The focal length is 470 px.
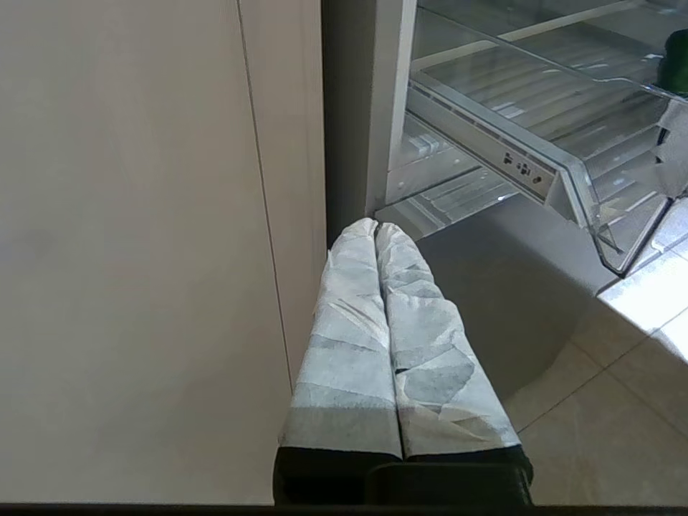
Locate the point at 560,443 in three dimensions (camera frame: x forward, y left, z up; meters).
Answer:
(1.127, -0.520, -0.447)

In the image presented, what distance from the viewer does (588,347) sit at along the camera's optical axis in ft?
4.281

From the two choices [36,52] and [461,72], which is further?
[461,72]

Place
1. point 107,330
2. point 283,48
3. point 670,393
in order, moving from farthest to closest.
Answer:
point 670,393 → point 107,330 → point 283,48

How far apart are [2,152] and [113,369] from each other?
0.263m

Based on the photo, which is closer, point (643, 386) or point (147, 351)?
point (147, 351)

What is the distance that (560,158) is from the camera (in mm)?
384

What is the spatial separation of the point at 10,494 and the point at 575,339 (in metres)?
1.304

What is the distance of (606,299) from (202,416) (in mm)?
1249

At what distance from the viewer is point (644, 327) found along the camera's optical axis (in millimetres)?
1347

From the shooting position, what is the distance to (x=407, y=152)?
498mm

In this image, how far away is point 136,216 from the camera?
37.7cm

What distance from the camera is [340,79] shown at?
0.434 meters

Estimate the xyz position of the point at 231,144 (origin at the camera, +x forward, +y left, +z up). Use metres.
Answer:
(0.384, 0.093, 0.094)

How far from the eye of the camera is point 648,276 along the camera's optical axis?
1464 mm

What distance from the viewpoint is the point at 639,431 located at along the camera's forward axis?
114.3cm

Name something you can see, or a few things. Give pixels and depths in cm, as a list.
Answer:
- drawer (555, 165): 37.9 cm

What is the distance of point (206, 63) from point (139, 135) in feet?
0.232
